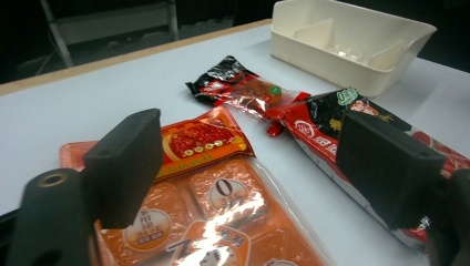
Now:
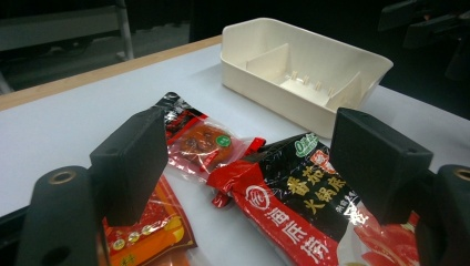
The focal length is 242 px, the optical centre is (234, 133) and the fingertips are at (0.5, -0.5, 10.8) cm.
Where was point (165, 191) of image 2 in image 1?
[230, 121]
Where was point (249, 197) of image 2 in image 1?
[297, 127]
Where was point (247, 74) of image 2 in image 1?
[295, 42]
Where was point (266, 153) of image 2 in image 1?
[311, 100]
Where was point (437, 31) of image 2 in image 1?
out of view
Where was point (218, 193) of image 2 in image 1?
[273, 123]
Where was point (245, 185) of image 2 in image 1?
[294, 118]
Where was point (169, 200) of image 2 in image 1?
[233, 127]
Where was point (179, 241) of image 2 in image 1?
[243, 150]
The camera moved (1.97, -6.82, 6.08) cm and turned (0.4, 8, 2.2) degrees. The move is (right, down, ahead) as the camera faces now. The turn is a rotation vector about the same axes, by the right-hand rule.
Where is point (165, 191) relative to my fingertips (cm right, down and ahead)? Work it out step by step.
Same point in image 1: (230, 121)
Lens distortion: small
Without the rotation = (230, 121) rotated by (-0.4, -8, -2.2) degrees = (195, 123)
Parallax in y = 123 - 191 = -68 px
Pixels from centre = 123 - 133 = -10 px
Depth = (focal length × move down - pixels from centre × move ahead) / parallax = (242 × (-6.82) - (-10) × 6.08) / (-68) = (-1650.44 - (-60.8)) / (-68) = -1589.64 / (-68) = 23.4 cm
Right of the camera = (x - centre x) × depth / focal length = (165 - 234) × 23.4 / 242 = -6.7 cm
Down from the camera = (y - centre y) × depth / focal length = (191 - 133) × 23.4 / 242 = 5.6 cm
Offset = (right, down, depth) - fingertips = (-6.7, 5.6, 23.4) - (0.5, -0.5, 10.8) = (-7.2, 6.1, 12.6) cm
Is that point where the fingertips would close? no
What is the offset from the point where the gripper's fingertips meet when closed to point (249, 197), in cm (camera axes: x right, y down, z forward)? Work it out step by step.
Same point in image 1: (297, 127)
Lens distortion: small
Without the rotation = (297, 127) rotated by (-0.4, -8, -2.2) degrees = (262, 127)
Parallax in y = 127 - 197 = -70 px
Pixels from centre = 127 - 133 = -6 px
Depth = (focal length × move down - pixels from centre × move ahead) / parallax = (242 × (-6.82) - (-6) × 6.08) / (-70) = (-1650.44 - (-36.48)) / (-70) = -1613.96 / (-70) = 23.1 cm
Right of the camera = (x - centre x) × depth / focal length = (249 - 234) × 23.1 / 242 = 1.4 cm
Down from the camera = (y - centre y) × depth / focal length = (197 - 133) × 23.1 / 242 = 6.1 cm
Offset = (right, down, depth) - fingertips = (1.4, 6.1, 23.1) - (0.5, -0.5, 10.8) = (0.9, 6.6, 12.3) cm
Is that point where the fingertips would close? no
